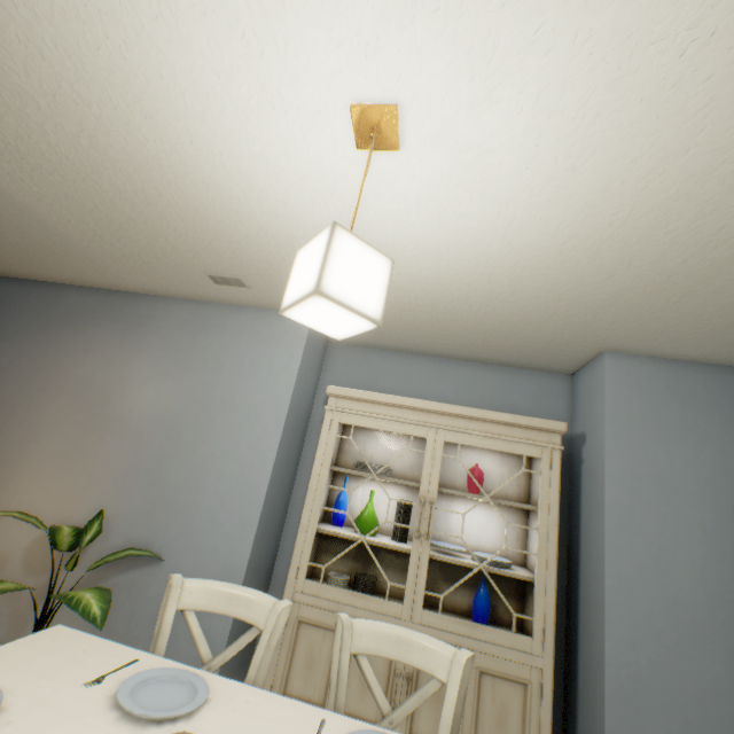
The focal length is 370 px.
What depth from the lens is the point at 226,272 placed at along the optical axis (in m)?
2.30

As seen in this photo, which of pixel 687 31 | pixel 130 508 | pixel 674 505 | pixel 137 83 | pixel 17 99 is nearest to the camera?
pixel 687 31

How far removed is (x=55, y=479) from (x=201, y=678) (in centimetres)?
214

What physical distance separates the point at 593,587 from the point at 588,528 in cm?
31

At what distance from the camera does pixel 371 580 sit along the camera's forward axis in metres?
2.21

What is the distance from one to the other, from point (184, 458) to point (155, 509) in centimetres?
35

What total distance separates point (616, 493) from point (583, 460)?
354 millimetres

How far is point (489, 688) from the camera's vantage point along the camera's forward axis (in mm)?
1872

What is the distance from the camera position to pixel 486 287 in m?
1.90

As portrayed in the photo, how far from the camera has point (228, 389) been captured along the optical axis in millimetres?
2551

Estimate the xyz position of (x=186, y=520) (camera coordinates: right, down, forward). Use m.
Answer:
(-1.13, 0.96, 2.30)

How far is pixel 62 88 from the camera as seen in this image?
126 cm

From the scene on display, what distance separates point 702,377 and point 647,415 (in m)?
0.42

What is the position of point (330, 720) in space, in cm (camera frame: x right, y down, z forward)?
(-10, 101, 105)

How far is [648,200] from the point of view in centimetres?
123

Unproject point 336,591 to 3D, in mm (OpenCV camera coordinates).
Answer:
(-173, 1274, 2086)

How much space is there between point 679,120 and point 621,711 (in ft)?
8.09

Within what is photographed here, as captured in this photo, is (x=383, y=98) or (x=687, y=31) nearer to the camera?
(x=687, y=31)

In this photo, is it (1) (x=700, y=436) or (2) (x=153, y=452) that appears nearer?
(1) (x=700, y=436)

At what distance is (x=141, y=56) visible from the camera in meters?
1.10

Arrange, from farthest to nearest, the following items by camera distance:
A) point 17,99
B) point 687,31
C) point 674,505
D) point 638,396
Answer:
point 638,396
point 674,505
point 17,99
point 687,31

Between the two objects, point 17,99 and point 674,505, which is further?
point 674,505

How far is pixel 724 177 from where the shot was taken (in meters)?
1.11
